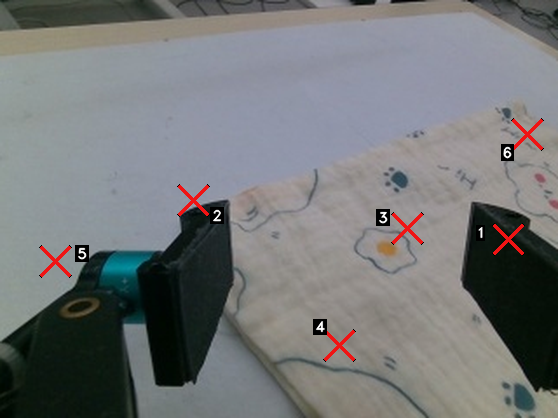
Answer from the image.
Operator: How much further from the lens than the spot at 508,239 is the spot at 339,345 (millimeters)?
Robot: Depth difference is 66 millimetres.
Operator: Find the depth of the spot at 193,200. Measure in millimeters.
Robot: The spot at 193,200 sits about 187 millimetres away.
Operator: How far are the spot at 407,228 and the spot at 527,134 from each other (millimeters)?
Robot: I'd say 166 millimetres.
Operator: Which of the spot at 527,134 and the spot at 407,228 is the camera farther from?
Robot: It would be the spot at 527,134.
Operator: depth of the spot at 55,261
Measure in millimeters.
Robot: Looks like 157 millimetres.
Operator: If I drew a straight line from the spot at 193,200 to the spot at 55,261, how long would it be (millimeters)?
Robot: Close to 61 millimetres.
